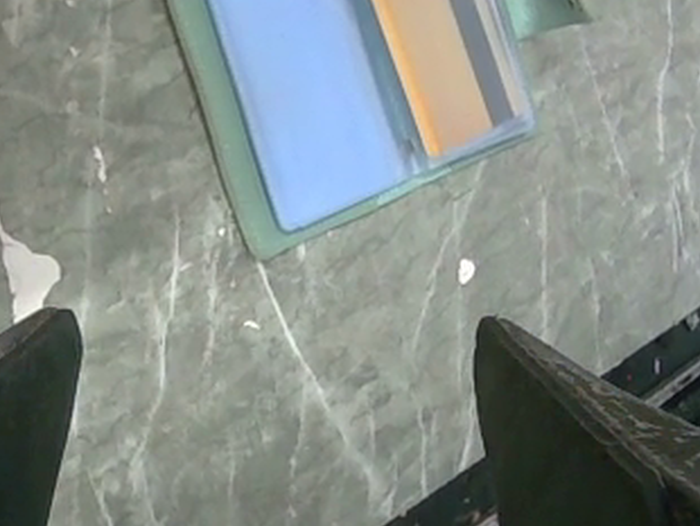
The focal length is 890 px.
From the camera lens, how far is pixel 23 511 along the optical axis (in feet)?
0.402

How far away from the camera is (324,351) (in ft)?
1.033

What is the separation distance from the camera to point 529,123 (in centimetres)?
36.8

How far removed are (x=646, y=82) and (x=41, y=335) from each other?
38.3cm

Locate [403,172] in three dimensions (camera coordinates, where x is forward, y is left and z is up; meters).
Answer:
(0.334, -0.019, 0.034)

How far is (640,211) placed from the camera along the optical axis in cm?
43.7

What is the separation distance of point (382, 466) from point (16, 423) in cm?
22.5

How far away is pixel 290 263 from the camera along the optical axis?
30.8 cm

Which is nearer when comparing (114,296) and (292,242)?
(114,296)

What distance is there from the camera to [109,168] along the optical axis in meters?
0.268

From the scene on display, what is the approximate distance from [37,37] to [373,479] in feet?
0.628

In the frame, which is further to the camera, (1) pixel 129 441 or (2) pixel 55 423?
(1) pixel 129 441

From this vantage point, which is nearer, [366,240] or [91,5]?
[91,5]

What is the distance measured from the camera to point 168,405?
27.7 centimetres

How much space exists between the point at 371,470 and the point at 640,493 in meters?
0.239

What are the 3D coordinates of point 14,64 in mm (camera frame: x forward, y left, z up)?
(250, 98, 58)

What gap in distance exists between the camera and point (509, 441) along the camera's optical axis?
0.136 meters

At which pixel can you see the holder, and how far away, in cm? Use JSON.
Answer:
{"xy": [303, 102], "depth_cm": 30.7}
